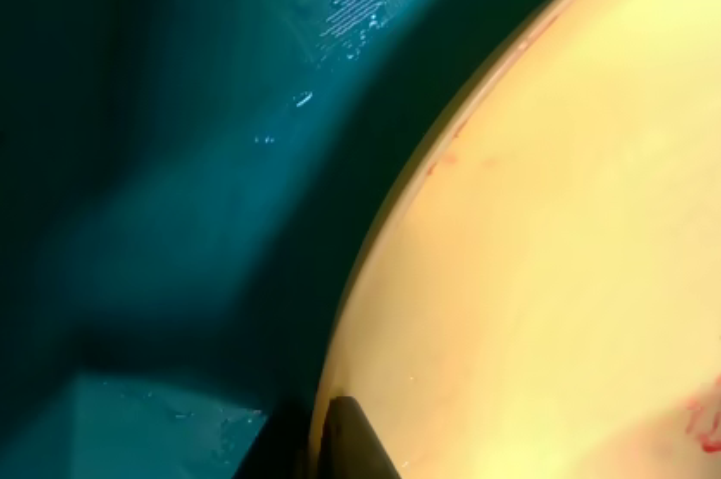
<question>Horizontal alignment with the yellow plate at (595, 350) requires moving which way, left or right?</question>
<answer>Right</answer>
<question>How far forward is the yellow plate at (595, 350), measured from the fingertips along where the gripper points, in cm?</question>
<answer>1.8 cm</answer>
